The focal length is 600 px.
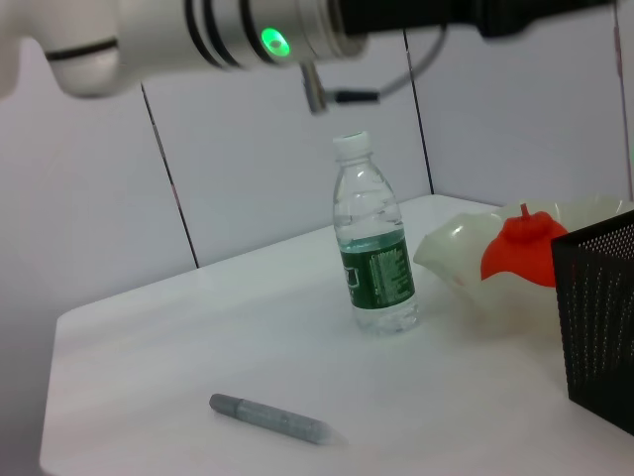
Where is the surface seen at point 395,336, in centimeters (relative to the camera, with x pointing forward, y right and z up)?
(53.0, 6.4, -8.6)

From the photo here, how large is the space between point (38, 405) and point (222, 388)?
1.513 feet

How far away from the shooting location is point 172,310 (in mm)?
727

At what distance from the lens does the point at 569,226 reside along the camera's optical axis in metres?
0.60

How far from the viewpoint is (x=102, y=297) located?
845mm

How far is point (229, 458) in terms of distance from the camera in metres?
0.41

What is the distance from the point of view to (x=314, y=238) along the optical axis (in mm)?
893

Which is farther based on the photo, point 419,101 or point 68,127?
point 419,101

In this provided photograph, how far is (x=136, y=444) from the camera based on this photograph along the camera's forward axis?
455 mm

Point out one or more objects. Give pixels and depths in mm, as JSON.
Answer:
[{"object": "fruit plate", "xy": [458, 254], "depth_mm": 600}, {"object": "orange", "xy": [520, 241], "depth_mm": 522}]

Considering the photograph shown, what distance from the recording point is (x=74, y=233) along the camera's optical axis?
2.684 feet

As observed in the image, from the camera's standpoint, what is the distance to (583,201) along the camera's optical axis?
1.965ft

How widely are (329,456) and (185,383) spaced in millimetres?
192

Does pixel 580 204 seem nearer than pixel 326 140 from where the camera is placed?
Yes

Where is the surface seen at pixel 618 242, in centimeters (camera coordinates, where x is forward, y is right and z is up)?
(37.6, 18.3, -0.2)

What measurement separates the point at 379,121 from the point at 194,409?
585 millimetres

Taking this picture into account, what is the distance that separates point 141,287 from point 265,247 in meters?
0.19

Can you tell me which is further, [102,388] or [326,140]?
[326,140]
